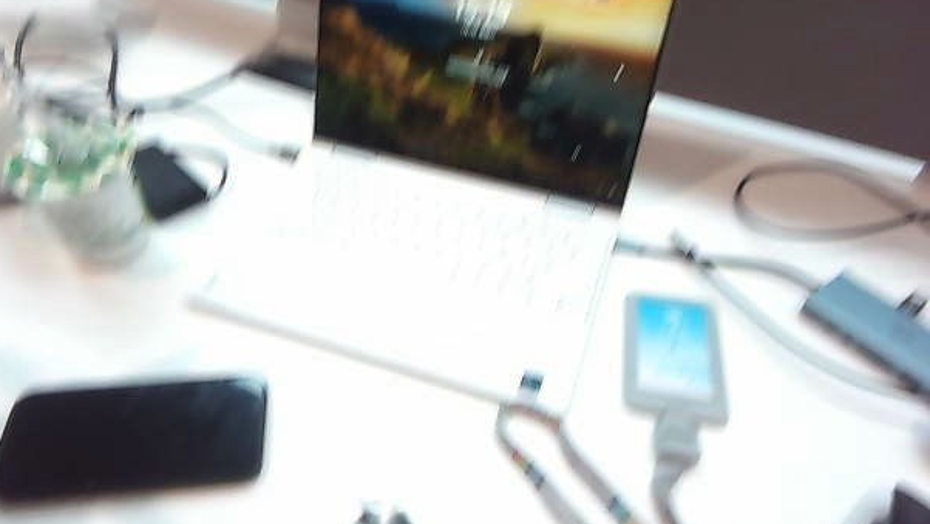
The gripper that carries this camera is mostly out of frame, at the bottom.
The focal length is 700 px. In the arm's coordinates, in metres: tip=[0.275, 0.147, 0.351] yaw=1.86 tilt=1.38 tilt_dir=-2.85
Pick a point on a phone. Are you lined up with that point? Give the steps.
Phone: pixel (128, 433)
Going straight down, the gripper lands: below the image
Gap right in the image ≈ -0.208 m
Gap up in the image ≈ 0.204 m
Image right, in the arm's axes = (cos(yaw), sin(yaw)) = (cos(1.86), sin(1.86)) = (-0.285, 0.958)
Image up, in the arm's axes = (-sin(yaw), cos(yaw)) = (-0.958, -0.285)
Move = gap right · image right + gap up · image up = -0.208 · (-0.285, 0.958) + 0.204 · (-0.958, -0.285) = (-0.136, -0.257) m
Target = tip + move = (0.275, 0.147) + (-0.136, -0.257) = (0.139, -0.110) m
Distance to move = √((-0.136)² + (-0.257)²) = 0.291 m
Lined up (within 0.02 m)? 0.291 ≥ 0.02, so no
